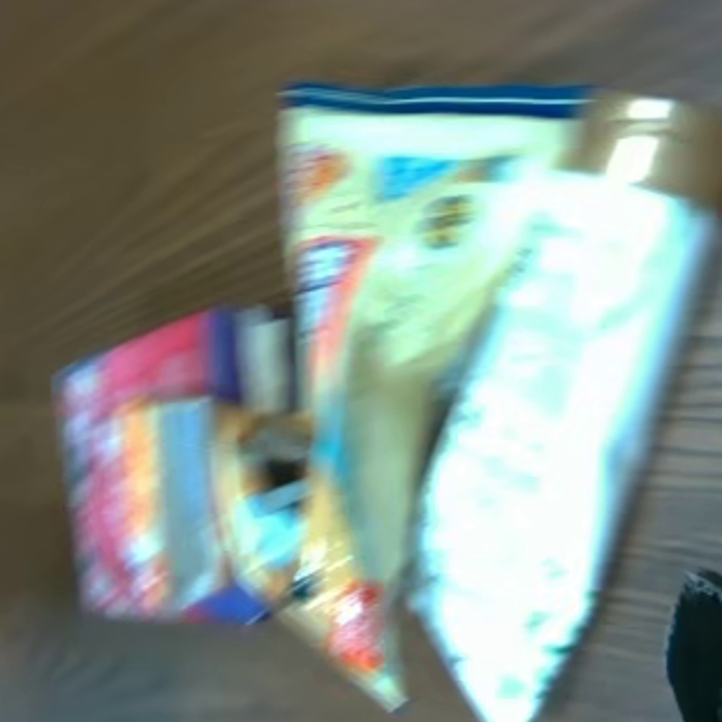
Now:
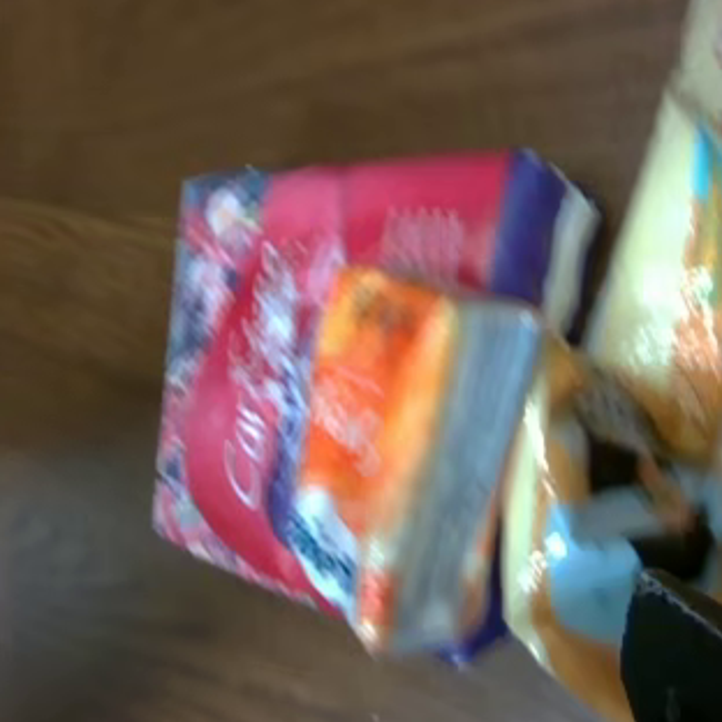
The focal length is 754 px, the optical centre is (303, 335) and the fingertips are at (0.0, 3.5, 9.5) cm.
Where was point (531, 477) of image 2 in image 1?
[236, 490]
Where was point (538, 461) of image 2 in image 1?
[238, 480]
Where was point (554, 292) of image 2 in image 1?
[260, 381]
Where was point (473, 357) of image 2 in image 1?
[169, 432]
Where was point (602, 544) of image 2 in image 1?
[276, 511]
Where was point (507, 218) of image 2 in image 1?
[213, 346]
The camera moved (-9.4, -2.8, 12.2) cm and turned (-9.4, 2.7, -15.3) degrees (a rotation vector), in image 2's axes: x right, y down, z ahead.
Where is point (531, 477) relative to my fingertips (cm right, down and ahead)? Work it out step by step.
Match in image 1: (236, 490)
Lens distortion: small
With the camera's turn undone = (236, 490) rotated by (9.4, -2.7, 15.3) degrees = (180, 339)
Shift in x = 180 - 531 = -351 px
Pixels from centre = 180 - 303 = -123 px
Depth = (focal length * move right - pixels from centre * move ahead) / shift = (754 * (-9.4) - (-123) * 12.2) / (-351) = (-7087.6 - (-1500.6)) / (-351) = -5587 / (-351) = 15.9 cm
Right of the camera = (x - centre x) * depth / focal length = (531 - 303) * 15.9 / 754 = 4.8 cm
Down from the camera = (y - centre y) * depth / focal length = (477 - 335) * 15.9 / 754 = 3.0 cm
From the fingertips = (right, down, depth) - fingertips = (4.8, 3.0, 15.9) - (0.0, 3.5, 9.5) = (4.8, -0.5, 6.4) cm
If I closed now, would that point be between the fingertips? no
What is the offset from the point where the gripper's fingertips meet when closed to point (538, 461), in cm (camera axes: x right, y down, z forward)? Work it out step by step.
Match in image 1: (238, 480)
Lens distortion: small
With the camera's turn undone = (238, 480) rotated by (9.4, -2.7, 15.3) degrees = (184, 330)
Shift in x = 184 - 538 = -354 px
Pixels from centre = 184 - 303 = -119 px
Depth = (focal length * move right - pixels from centre * move ahead) / shift = (754 * (-9.4) - (-119) * 12.2) / (-354) = (-7087.6 - (-1451.8)) / (-354) = -5635.8 / (-354) = 15.9 cm
Right of the camera = (x - centre x) * depth / focal length = (538 - 303) * 15.9 / 754 = 5.0 cm
Down from the camera = (y - centre y) * depth / focal length = (461 - 335) * 15.9 / 754 = 2.7 cm
From the fingertips = (right, down, depth) - fingertips = (5.0, 2.7, 15.9) - (0.0, 3.5, 9.5) = (5.0, -0.8, 6.4) cm
If I closed now, would that point be between the fingertips? no
